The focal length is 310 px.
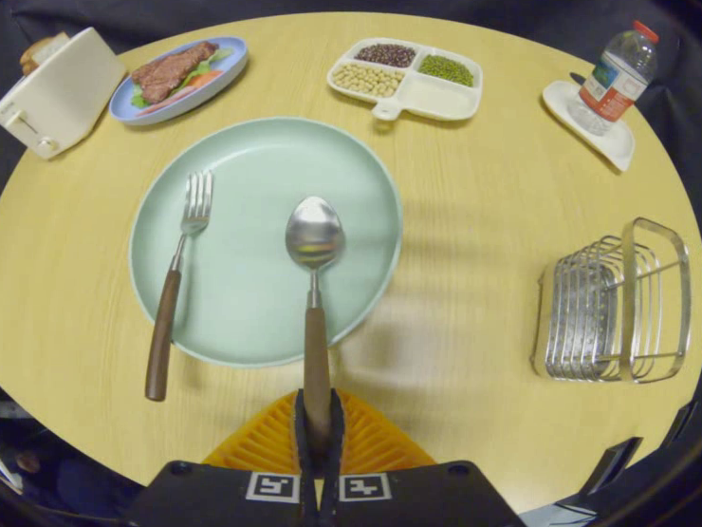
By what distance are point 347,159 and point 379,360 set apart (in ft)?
0.564

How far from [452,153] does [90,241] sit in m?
0.367

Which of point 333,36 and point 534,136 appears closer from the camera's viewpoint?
point 534,136

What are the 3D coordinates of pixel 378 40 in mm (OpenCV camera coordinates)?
(44, -340, 298)

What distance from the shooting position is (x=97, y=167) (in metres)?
0.256

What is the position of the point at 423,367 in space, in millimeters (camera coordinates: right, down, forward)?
(50, 80, 192)

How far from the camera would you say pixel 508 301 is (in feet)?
0.674

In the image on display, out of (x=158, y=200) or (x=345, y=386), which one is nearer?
(x=345, y=386)

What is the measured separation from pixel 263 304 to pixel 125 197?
0.203 m

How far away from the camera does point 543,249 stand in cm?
21.8

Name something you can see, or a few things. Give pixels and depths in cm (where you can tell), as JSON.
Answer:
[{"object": "bottle", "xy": [615, 76]}, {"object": "toaster", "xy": [58, 93]}, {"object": "wire holder", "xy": [615, 304]}, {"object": "fork", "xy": [165, 326], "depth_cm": 16.0}, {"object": "spoon", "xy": [314, 290], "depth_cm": 18.6}, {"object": "plate", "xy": [265, 243], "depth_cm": 21.7}]

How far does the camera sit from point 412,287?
211 millimetres

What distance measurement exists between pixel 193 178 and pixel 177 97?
151 mm

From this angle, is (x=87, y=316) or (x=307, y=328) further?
(x=87, y=316)

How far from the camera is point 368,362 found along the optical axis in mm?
194

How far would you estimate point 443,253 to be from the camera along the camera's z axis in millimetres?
218

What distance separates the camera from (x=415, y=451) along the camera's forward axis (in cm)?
8.6

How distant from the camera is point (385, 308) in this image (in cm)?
20.6
